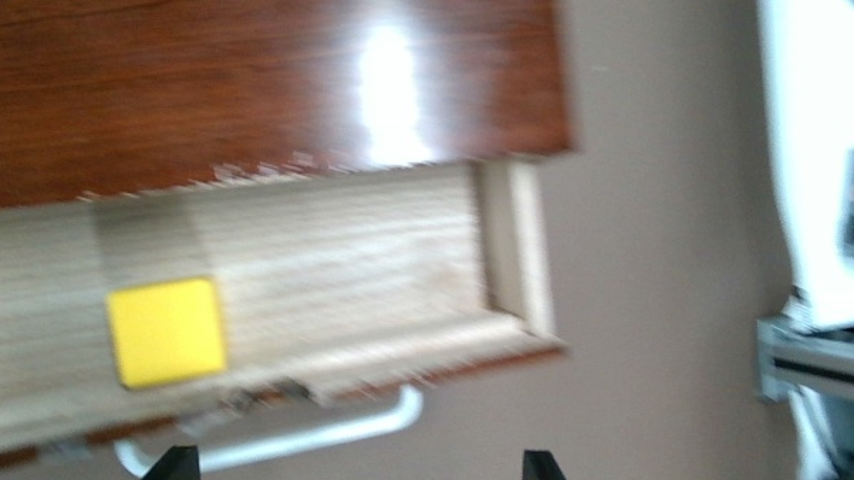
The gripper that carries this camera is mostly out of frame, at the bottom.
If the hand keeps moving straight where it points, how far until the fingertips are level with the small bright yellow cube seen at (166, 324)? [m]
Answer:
About 0.141m
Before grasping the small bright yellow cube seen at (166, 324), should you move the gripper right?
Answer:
No
